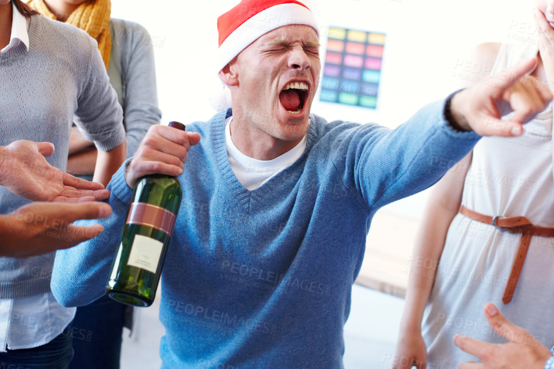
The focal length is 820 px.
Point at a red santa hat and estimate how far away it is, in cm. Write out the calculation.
Position in the image: (258, 21)
Edges: (219, 40), (301, 2)
Size in pixels = √((301 − 219)² + (40 − 2)²) = 90 px
True size ≈ 17.4 cm
Depth = focal length × true size / size in pixels = 820 × 17.4 / 90 = 158.5 cm
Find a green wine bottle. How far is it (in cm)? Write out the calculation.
Position in the image: (146, 238)
Edges: (126, 303), (177, 122)
Size in pixels = √((177 − 126)² + (303 − 122)²) = 188 px
True size ≈ 28.4 cm
Depth = focal length × true size / size in pixels = 820 × 28.4 / 188 = 123.9 cm
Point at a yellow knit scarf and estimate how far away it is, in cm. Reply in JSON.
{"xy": [87, 18], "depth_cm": 195.3}
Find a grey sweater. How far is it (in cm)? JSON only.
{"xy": [34, 115], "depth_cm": 151.3}
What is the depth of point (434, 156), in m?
1.24
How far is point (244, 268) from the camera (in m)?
1.44
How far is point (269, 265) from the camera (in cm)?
142.9
